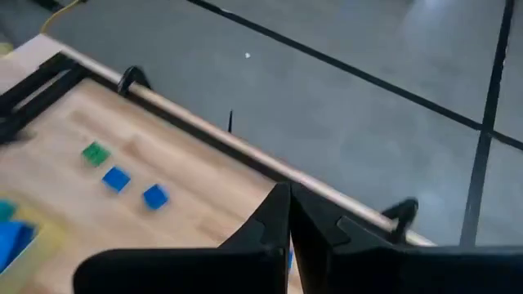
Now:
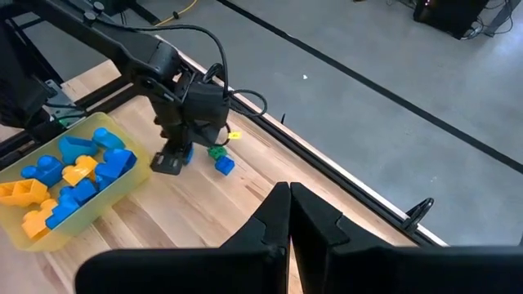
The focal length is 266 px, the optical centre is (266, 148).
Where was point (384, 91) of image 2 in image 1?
[332, 60]
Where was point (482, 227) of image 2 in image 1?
[439, 183]
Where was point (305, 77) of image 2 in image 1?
[247, 55]
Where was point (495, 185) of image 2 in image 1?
[445, 141]
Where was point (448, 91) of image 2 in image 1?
[392, 53]
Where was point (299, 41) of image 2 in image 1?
[236, 16]
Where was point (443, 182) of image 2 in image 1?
[400, 146]
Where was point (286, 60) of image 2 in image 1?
[225, 40]
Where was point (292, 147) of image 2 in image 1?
[250, 165]
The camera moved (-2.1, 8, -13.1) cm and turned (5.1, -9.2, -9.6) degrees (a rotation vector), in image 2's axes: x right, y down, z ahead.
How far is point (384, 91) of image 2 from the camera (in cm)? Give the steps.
In image 1: (332, 60)
Lens distortion: small
Corrected for the turn = (332, 60) rotated by (-5.1, 9.2, 9.6) degrees = (390, 97)
Parallax in x = 390 - 384 = 6 px, too small to triangulate
Depth by eye ≈ 202.7 cm
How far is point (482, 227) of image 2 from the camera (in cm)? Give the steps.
In image 1: (439, 183)
Lens distortion: small
Corrected for the turn = (439, 183) rotated by (-5.1, 9.2, 9.6) degrees = (500, 251)
Parallax in y = 251 - 227 = 24 px
Pixels from centre = 251 - 148 = 103 px
Depth = (focal length * move down - pixels from centre * move ahead) / parallax = (266 * 8 - 103 * (-13.1)) / 24 = (2128 - (-1349.3)) / 24 = 3477.3 / 24 = 144.9 cm
